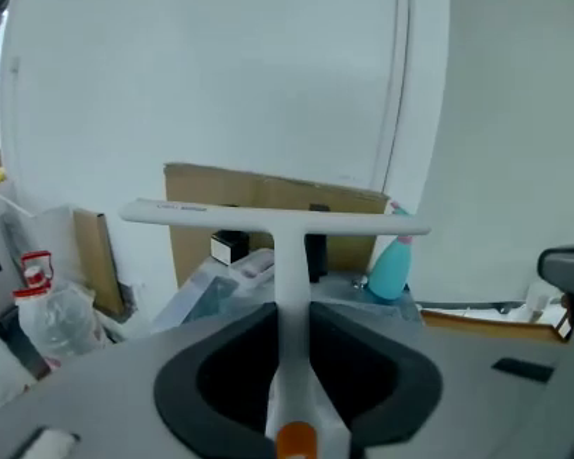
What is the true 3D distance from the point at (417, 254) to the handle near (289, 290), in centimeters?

~77.8 cm

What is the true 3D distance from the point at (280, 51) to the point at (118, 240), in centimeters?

~85.4 cm

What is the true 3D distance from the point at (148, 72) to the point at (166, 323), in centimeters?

~63.3 cm

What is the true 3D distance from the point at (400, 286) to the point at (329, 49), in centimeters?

~55.4 cm

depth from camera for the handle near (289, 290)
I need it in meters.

~0.110 m

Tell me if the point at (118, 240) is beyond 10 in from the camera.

yes

